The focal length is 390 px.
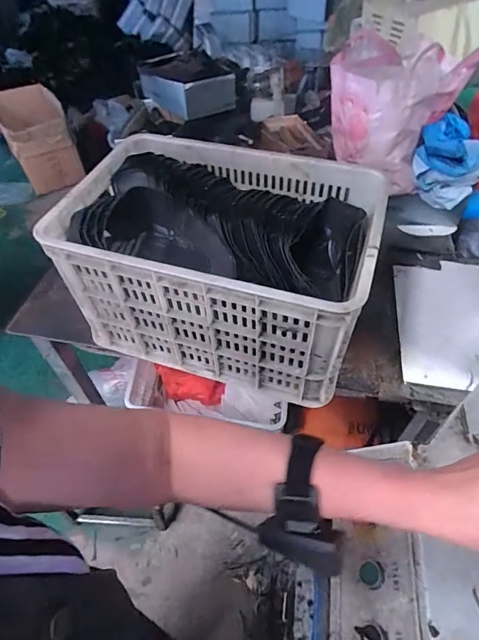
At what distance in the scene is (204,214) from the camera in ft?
2.36

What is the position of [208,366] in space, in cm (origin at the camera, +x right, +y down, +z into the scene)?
(-6.1, 9.1, 76.6)

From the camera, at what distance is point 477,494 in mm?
257

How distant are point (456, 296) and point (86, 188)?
0.79 m

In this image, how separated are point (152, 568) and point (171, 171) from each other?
44.59 inches

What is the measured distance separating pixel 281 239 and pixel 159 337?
11.31 inches

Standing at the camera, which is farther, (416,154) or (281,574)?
(281,574)

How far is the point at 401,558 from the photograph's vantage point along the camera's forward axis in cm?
46.7

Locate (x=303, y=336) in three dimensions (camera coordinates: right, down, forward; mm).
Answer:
(96, 25, 596)

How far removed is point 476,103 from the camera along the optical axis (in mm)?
1090

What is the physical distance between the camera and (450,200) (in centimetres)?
94.2

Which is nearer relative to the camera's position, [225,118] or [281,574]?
[281,574]

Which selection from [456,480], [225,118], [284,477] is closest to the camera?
[456,480]

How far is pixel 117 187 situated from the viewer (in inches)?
28.31

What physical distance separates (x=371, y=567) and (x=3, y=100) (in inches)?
106.07

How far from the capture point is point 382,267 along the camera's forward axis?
3.083 feet

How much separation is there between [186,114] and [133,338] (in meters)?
0.92

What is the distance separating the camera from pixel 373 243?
1.931 ft

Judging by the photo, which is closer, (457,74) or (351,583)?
(351,583)

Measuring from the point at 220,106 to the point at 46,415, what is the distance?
1.25 m

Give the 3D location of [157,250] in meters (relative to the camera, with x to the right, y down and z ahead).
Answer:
(-0.154, -0.131, 0.741)

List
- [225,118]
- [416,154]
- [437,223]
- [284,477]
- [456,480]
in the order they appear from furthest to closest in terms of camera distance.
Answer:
[225,118] > [437,223] > [416,154] > [284,477] > [456,480]

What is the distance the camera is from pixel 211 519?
1.29 m
